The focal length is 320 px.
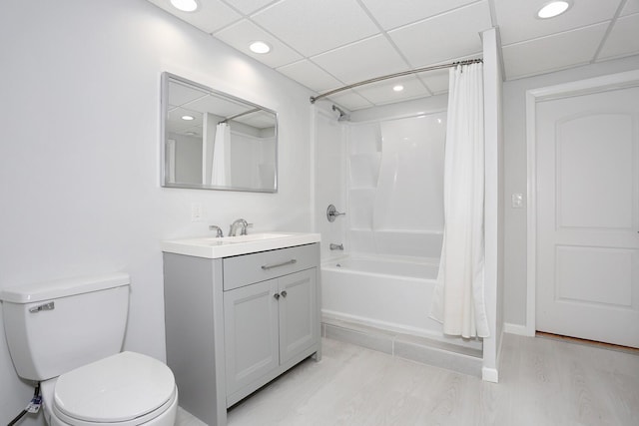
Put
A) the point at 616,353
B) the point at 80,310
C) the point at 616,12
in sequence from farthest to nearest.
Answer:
the point at 616,353
the point at 616,12
the point at 80,310

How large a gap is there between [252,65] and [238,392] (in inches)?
82.8

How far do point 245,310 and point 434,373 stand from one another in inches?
52.3

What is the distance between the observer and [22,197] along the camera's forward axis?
1279 millimetres

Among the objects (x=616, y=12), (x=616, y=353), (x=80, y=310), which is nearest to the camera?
(x=80, y=310)

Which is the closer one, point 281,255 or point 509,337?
point 281,255

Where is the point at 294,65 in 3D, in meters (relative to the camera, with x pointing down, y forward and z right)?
(-1.13, 2.43, -0.19)

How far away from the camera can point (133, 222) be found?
1.63 metres

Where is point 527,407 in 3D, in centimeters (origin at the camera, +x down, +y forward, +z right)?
(105, 172, 112)

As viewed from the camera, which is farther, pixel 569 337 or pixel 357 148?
pixel 357 148

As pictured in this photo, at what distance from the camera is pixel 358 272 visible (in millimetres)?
2693

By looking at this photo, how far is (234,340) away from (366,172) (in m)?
2.39

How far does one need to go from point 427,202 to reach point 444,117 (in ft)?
2.74

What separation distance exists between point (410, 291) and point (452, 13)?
183 cm

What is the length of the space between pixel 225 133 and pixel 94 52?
0.81 m

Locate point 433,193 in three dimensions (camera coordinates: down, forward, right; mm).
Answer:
(-197, 3148, 1128)

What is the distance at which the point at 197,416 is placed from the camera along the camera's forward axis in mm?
1628

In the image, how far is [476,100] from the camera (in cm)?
210

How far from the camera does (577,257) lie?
2609 millimetres

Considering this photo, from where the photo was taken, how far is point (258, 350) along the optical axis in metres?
1.74

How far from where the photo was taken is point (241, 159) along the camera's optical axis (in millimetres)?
2260

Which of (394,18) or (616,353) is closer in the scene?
(394,18)

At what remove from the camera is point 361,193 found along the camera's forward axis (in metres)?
3.51
